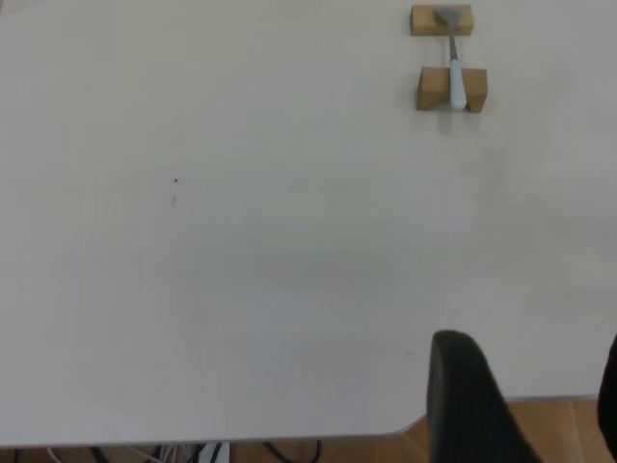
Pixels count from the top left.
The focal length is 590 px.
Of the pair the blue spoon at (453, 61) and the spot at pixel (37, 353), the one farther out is the blue spoon at (453, 61).
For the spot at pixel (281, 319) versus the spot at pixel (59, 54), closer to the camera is the spot at pixel (281, 319).
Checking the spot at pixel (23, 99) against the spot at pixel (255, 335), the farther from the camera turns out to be the spot at pixel (23, 99).
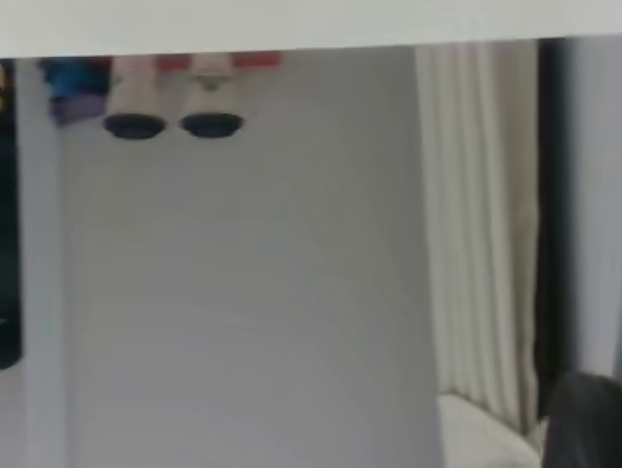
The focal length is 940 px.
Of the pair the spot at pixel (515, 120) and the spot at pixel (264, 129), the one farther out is the spot at pixel (264, 129).
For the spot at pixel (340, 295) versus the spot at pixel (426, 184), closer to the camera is the spot at pixel (426, 184).
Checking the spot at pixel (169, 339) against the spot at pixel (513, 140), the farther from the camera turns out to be the spot at pixel (169, 339).
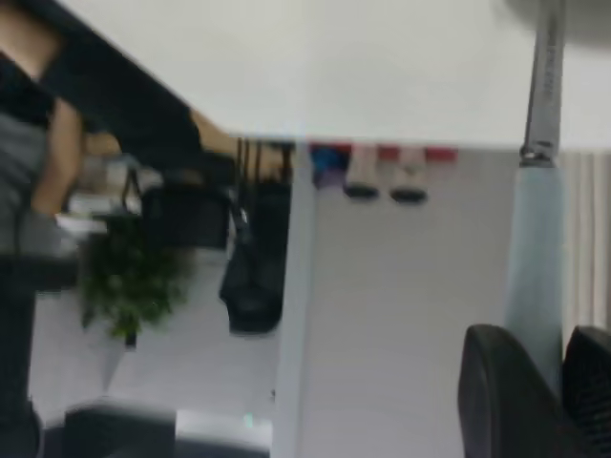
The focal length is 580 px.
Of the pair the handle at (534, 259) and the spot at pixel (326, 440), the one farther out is the spot at pixel (326, 440).
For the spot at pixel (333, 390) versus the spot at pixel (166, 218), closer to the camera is the spot at pixel (333, 390).
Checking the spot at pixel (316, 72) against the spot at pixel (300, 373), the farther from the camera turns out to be the spot at pixel (300, 373).
